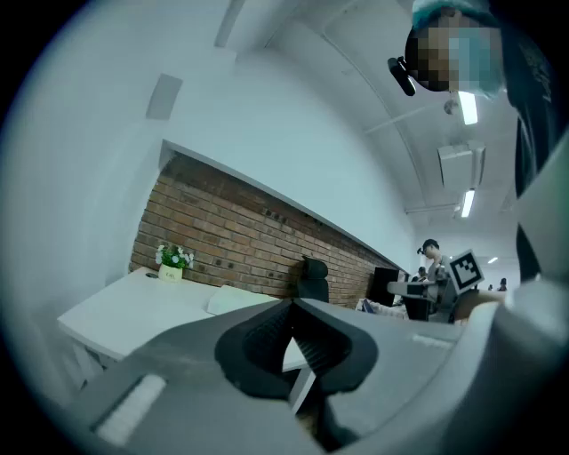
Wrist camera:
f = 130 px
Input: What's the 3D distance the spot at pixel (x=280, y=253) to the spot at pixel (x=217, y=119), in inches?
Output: 37.5 inches
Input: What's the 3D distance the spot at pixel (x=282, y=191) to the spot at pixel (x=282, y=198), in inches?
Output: 2.9 inches
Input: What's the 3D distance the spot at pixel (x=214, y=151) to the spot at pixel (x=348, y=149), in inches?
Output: 51.3 inches
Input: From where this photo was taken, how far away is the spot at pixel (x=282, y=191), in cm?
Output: I'd estimate 81.0 centimeters.
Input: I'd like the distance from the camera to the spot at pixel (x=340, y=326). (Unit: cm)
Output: Depth: 6.3 centimeters.
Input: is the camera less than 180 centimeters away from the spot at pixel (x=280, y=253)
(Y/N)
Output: Y.
